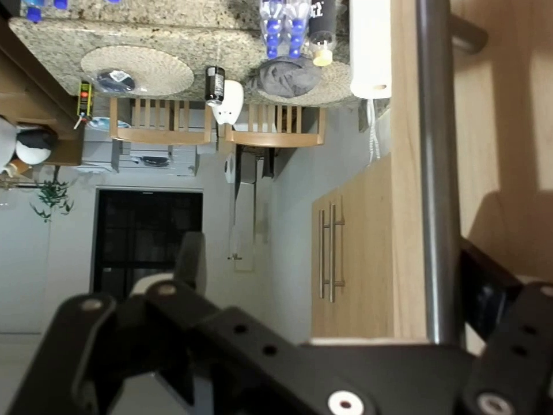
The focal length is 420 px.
Question: Is pixel (x=105, y=18) or is pixel (x=548, y=286) the farther one from the camera?
Answer: pixel (x=105, y=18)

Question: Is pixel (x=94, y=342) or is the dark can located at (x=215, y=85) the farther one from the camera?
Answer: the dark can located at (x=215, y=85)

Question: Is pixel (x=258, y=168) or is pixel (x=351, y=112) the farther one from the camera?
Answer: pixel (x=258, y=168)

Question: Depth reading at pixel (x=157, y=238)?
Answer: ~4.92 metres

Question: Estimate the distance from the camera to pixel (x=223, y=197).
Answer: ~4.84 metres

Question: If you stretched a string from the dark can located at (x=215, y=85) straight to pixel (x=258, y=168), how long would it be?
Answer: ~2.95 metres

Question: How much distance lies between pixel (x=157, y=238) and pixel (x=223, y=197), point to point?
Answer: ~0.94 metres

Question: I need the actual distance from pixel (x=94, y=342) to pixel (x=548, y=286), not the on-screen one.
Answer: ~0.12 metres

